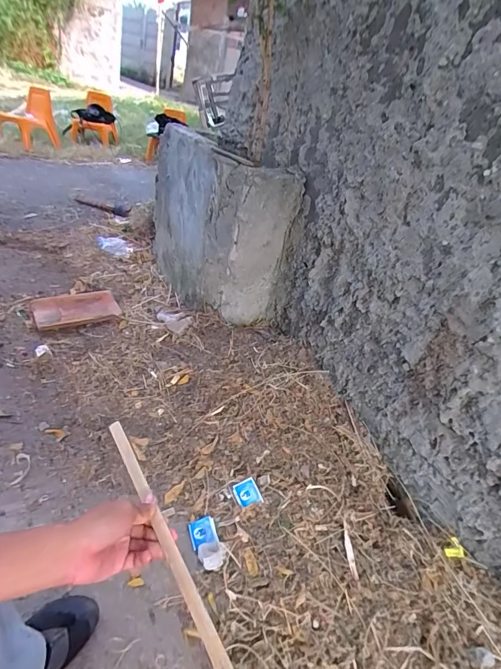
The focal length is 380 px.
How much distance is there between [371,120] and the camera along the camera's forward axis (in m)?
0.996

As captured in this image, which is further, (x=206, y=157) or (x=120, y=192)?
(x=120, y=192)

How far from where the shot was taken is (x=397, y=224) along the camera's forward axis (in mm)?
968

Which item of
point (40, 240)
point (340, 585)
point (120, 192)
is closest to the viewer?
point (340, 585)

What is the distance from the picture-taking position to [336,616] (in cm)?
76.4

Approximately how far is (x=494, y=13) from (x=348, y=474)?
3.482 feet

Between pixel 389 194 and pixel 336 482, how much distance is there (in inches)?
29.53

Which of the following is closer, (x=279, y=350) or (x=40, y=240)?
(x=279, y=350)

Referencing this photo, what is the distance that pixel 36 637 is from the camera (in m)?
0.621

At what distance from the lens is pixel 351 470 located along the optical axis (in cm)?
103.9

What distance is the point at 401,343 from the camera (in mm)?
1013

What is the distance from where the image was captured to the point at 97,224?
1.988 metres

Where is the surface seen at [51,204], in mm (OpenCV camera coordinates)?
(-1084, -706, 2080)

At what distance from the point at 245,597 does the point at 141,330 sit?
899mm

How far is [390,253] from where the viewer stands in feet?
3.262

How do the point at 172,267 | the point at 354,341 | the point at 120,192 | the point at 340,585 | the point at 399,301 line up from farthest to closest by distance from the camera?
1. the point at 120,192
2. the point at 172,267
3. the point at 354,341
4. the point at 399,301
5. the point at 340,585

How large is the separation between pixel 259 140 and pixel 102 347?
90.0 centimetres

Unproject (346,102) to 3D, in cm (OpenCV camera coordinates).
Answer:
(26.8, -64.4, 106.2)

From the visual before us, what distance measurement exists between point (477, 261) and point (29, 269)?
1.674 m

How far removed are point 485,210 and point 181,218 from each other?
1.057 meters

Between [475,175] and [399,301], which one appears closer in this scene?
[475,175]

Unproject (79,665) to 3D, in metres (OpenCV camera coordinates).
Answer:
(-0.289, 0.558, 0.645)

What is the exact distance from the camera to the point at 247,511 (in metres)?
0.922
